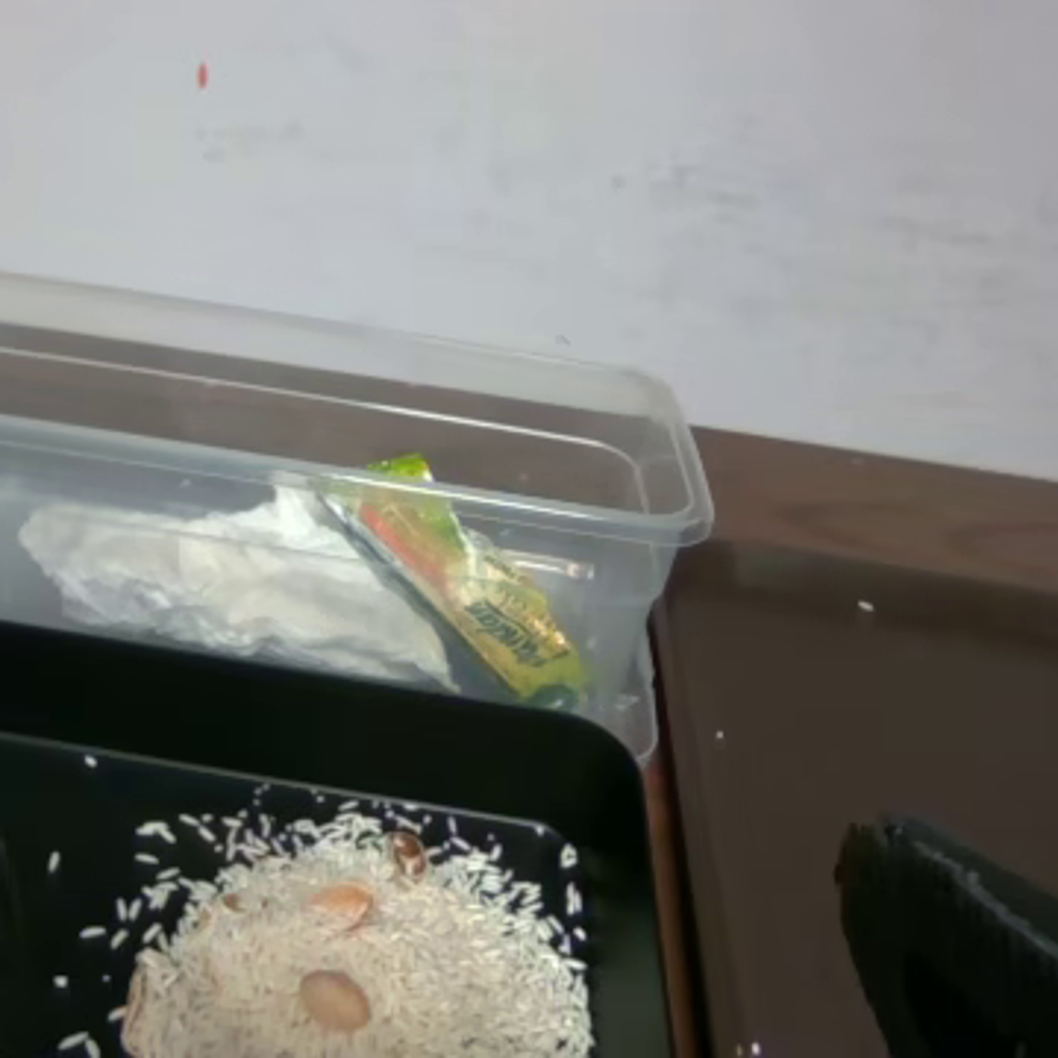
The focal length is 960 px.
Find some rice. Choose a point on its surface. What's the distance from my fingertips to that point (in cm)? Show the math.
Where the fingertips would meet: pixel (412, 870), depth ≈ 9.5 cm
Rice: pixel (445, 950), depth ≈ 26.7 cm
Ahead = object depth - fingertip depth = 26.7 - 9.5 = 17.2 cm
Right of the fingertips ≈ 0.7 cm
Down from the fingertips ≈ 8.3 cm
Total distance = sqrt(ahead^2 + right^2 + down^2) = sqrt(17.2^2 + 0.7^2 + 8.3^2) = 19.1 cm
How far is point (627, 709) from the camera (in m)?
0.356
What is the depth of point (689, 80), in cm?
51.4
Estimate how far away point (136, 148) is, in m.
0.557
